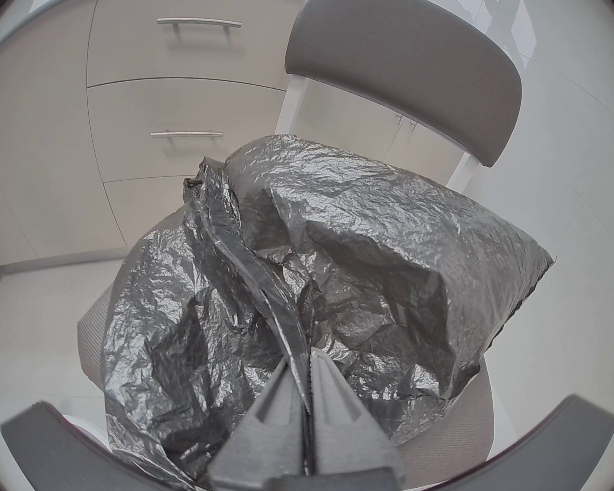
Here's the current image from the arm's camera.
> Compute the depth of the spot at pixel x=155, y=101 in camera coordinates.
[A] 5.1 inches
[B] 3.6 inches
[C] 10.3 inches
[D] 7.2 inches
C
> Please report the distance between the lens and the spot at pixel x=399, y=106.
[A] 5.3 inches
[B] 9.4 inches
B
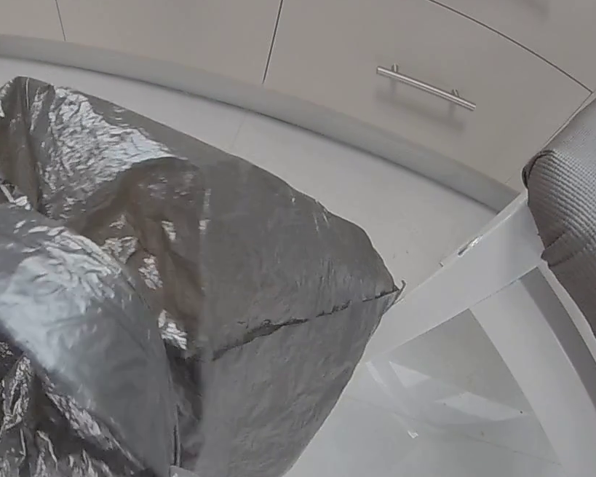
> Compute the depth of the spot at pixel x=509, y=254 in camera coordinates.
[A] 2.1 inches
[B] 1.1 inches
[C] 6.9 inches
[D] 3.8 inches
C
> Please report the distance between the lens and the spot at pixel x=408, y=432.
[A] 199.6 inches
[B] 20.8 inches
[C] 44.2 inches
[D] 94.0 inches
B
